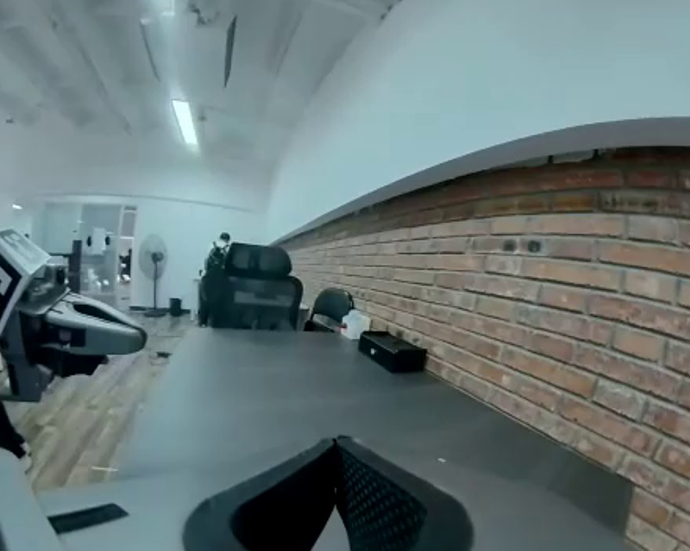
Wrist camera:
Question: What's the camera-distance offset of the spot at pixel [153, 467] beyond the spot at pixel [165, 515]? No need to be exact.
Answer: 6 centimetres

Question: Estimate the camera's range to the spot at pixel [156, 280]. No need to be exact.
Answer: 355 centimetres

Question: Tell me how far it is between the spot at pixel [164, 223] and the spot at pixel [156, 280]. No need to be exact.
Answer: 100 centimetres

